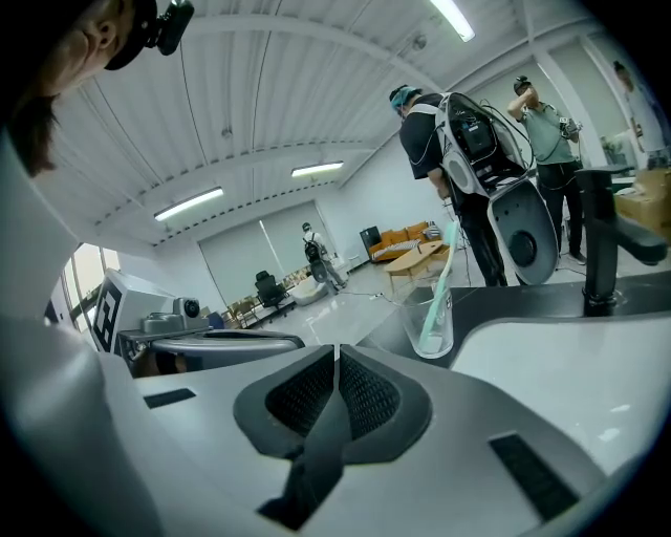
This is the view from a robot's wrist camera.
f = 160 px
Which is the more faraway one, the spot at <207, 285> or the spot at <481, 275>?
The spot at <207, 285>.
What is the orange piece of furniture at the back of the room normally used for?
Sitting on.
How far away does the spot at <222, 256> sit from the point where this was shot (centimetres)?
356 cm.
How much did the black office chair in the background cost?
Can't tell from the photo.
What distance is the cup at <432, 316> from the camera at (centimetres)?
18 cm.
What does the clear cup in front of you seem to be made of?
It looks like clear plastic or glass.
